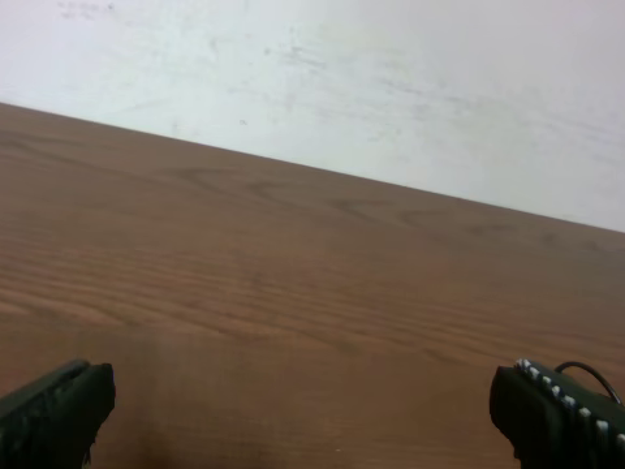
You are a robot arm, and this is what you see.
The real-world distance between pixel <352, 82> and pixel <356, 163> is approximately 11.3 centimetres.
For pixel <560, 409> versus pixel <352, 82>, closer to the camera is pixel <560, 409>.
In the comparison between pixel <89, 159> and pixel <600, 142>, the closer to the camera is pixel <89, 159>.
